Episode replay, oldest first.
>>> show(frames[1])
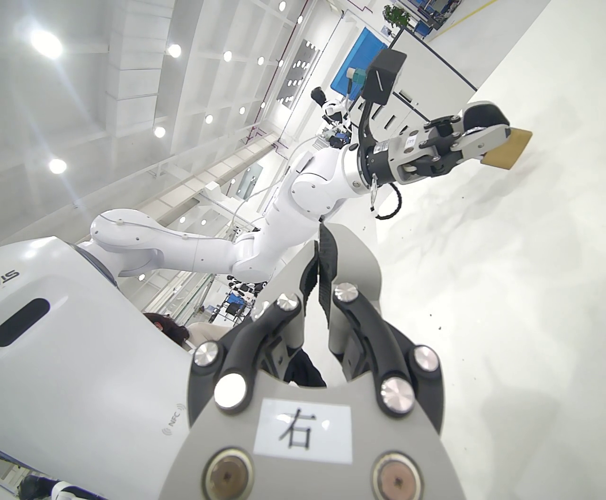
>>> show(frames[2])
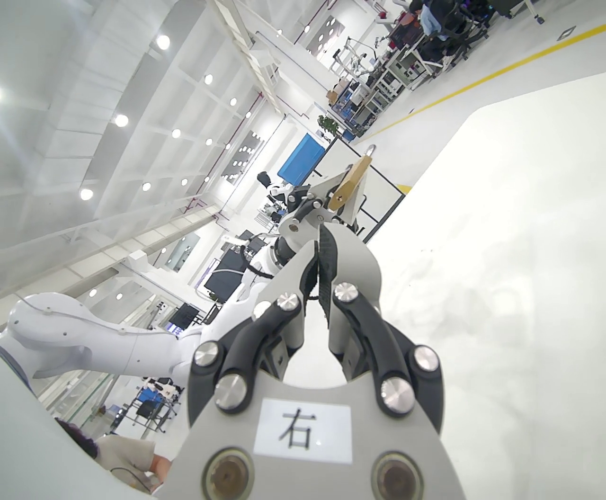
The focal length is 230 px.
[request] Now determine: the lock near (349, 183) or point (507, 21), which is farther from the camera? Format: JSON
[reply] {"answer": "point (507, 21)"}
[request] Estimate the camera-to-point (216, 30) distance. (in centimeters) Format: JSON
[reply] {"answer_cm": 374.0}
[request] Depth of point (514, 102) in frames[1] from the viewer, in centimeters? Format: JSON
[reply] {"answer_cm": 30.6}
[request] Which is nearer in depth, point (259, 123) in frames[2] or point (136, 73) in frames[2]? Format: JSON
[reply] {"answer": "point (136, 73) in frames[2]"}
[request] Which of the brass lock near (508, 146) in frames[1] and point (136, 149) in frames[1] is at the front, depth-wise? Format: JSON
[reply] {"answer": "brass lock near (508, 146) in frames[1]"}
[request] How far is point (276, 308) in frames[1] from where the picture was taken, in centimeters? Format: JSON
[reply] {"answer_cm": 8.4}
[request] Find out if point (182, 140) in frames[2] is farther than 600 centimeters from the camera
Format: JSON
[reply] {"answer": false}
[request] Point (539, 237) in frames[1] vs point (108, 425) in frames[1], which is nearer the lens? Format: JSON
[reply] {"answer": "point (539, 237) in frames[1]"}
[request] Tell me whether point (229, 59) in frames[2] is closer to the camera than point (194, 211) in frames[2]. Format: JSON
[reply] {"answer": true}
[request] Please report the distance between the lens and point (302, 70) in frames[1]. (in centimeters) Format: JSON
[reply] {"answer_cm": 541.0}
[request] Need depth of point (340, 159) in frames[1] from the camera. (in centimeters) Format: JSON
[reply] {"answer_cm": 32.7}
